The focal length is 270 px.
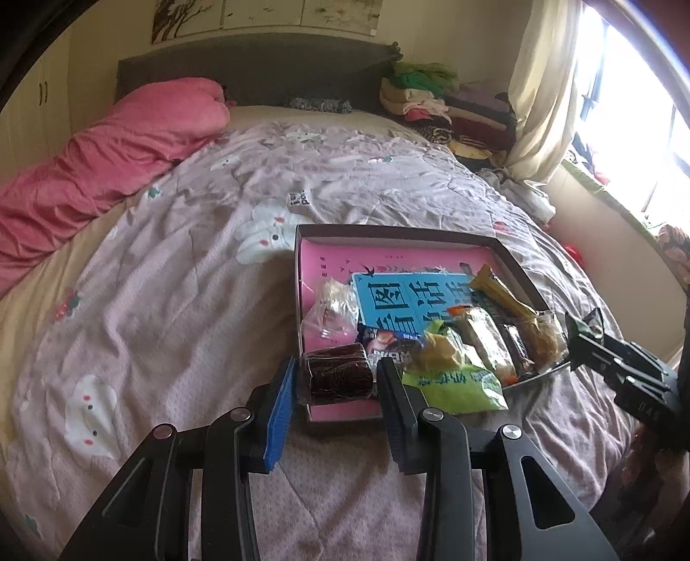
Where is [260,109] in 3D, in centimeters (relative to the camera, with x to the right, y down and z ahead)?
(-47.9, -112.3, 127.2)

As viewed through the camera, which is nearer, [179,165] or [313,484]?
[313,484]

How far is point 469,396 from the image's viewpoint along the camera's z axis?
155 millimetres

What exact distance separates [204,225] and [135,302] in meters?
0.150

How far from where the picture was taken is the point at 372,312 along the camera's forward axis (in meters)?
0.263

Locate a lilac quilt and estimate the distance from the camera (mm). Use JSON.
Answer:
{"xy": [173, 302], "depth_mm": 232}

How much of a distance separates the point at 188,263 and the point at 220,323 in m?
0.103

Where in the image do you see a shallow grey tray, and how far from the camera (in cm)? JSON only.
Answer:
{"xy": [390, 231], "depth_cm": 33.1}

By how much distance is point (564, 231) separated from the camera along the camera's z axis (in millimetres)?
1229

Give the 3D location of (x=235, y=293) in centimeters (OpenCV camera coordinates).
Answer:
(-10.3, -0.2, 25.1)

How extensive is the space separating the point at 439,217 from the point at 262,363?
395 mm

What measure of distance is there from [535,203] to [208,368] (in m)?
1.578

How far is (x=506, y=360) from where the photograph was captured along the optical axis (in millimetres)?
208

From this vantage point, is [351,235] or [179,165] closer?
[351,235]

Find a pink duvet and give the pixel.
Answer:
(108, 160)

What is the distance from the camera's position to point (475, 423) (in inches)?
7.58

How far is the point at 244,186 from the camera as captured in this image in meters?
0.415

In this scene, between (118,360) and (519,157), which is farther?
(519,157)

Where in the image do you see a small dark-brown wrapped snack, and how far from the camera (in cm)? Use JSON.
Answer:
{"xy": [337, 376], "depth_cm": 10.9}

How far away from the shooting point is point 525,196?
3.702 ft

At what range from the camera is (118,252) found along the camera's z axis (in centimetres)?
27.1
